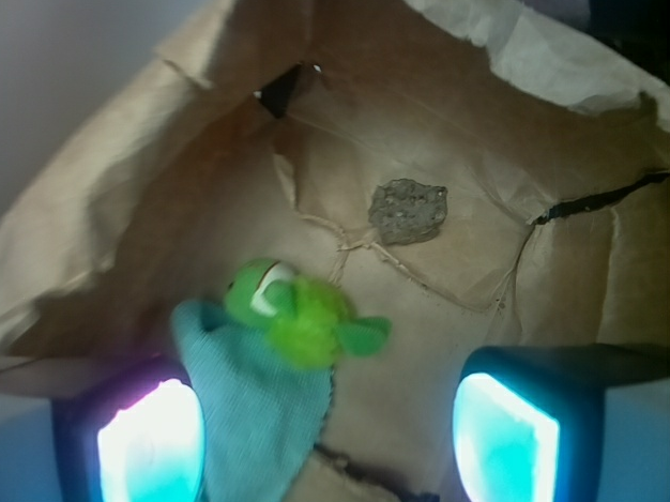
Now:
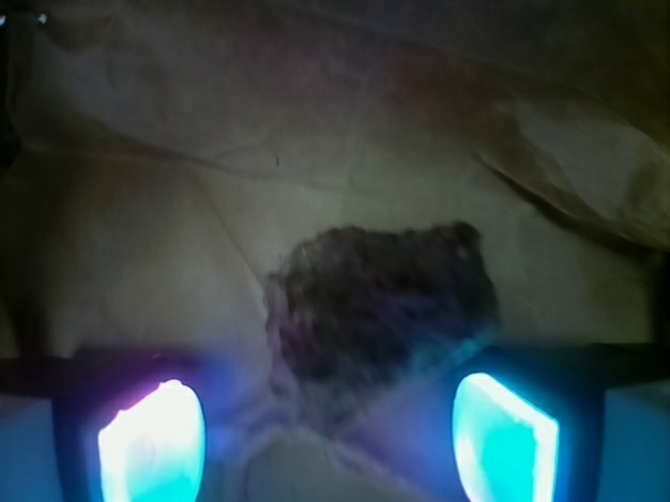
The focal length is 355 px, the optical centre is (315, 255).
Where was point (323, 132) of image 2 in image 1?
[409, 141]
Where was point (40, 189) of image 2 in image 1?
[288, 133]
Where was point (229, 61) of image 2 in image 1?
[382, 106]
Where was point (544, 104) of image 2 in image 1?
[492, 153]
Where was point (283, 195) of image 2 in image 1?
[385, 161]
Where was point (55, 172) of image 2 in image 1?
[297, 127]
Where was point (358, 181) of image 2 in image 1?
[416, 163]
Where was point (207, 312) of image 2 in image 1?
[345, 198]
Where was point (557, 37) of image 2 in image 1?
[497, 134]
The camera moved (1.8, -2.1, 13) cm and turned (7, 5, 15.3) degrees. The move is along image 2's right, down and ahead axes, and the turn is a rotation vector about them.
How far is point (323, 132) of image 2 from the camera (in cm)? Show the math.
Match in image 1: (409, 141)
Lens distortion: small
Corrected for the turn = (409, 141) rotated by (-7, -5, -15.3) degrees = (348, 173)
Shift in y = 173 - 132 = 41 px
Pixels from centre = 173 - 255 = -82 px
Depth = (focal length * move down - pixels from centre * move ahead) / shift = (355 * (-2.1) - (-82) * 13) / 41 = (-745.5 - (-1066)) / 41 = 320.5 / 41 = 7.8 cm
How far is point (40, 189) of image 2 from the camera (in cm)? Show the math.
Match in image 1: (288, 133)
Lens distortion: too large to triangulate
Depth: about 8.1 cm
